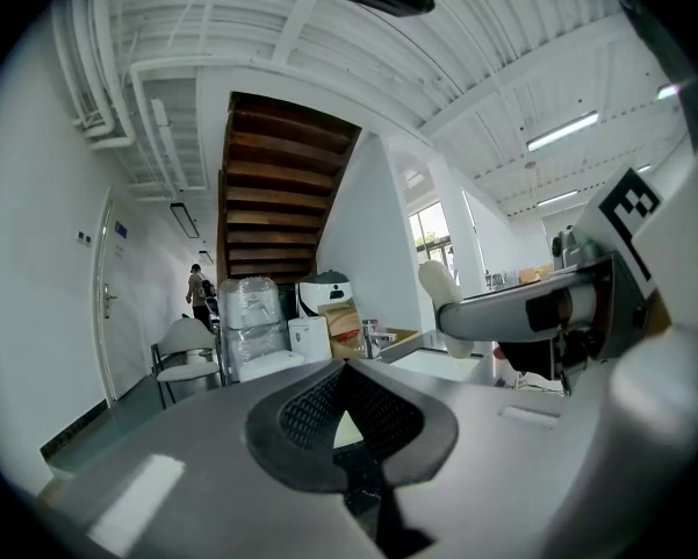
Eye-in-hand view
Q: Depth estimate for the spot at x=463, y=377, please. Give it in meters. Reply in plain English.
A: In camera coordinates, the spot at x=463, y=377 has a depth of 0.430 m.
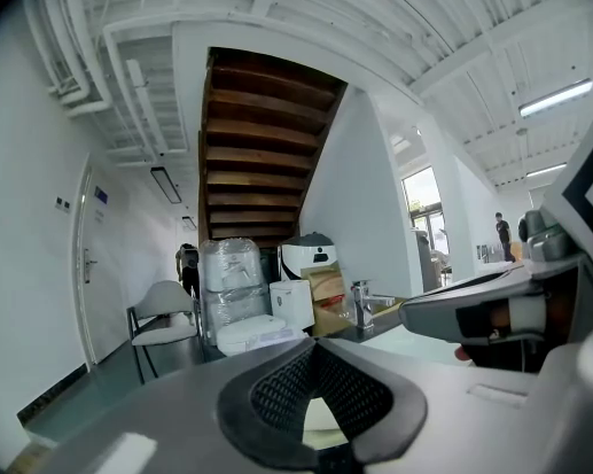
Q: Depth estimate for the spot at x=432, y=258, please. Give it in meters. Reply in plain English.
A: In camera coordinates, the spot at x=432, y=258 has a depth of 1.623 m.
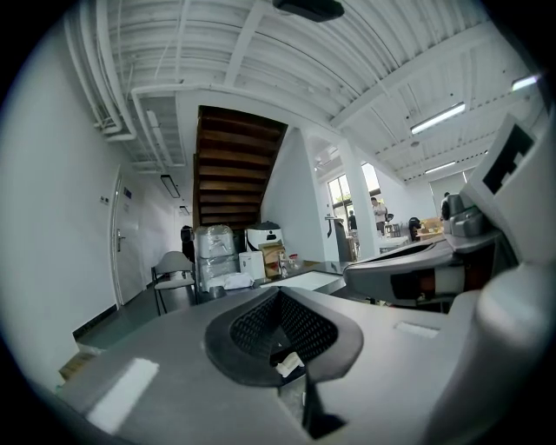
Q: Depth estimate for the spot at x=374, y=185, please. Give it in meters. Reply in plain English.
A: In camera coordinates, the spot at x=374, y=185 has a depth of 5.247 m.
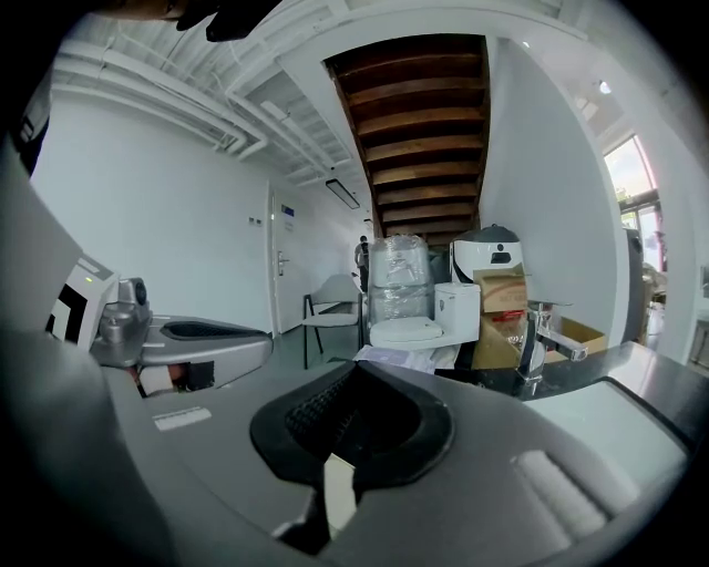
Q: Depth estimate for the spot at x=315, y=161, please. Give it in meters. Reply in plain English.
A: In camera coordinates, the spot at x=315, y=161 has a depth of 1.980 m.
